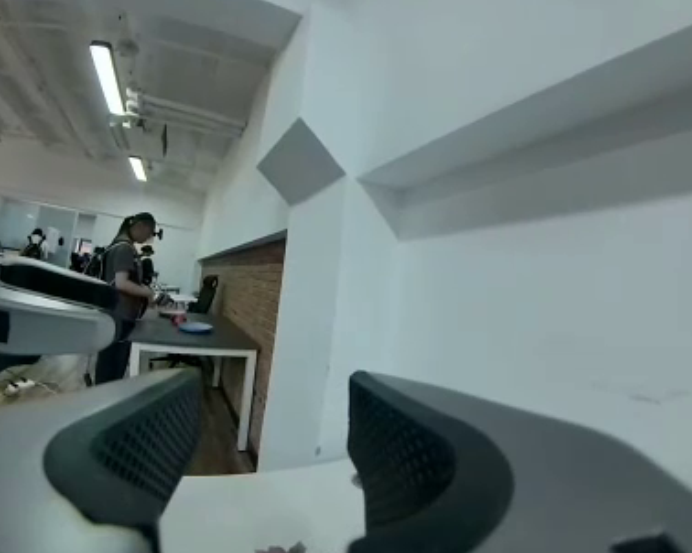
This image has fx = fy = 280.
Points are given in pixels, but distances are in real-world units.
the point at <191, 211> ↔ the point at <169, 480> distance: 512.8 centimetres
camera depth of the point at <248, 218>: 191.1 centimetres
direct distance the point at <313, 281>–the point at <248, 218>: 133.1 centimetres
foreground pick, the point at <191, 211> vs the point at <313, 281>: The point at <313, 281>
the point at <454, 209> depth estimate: 65.1 centimetres
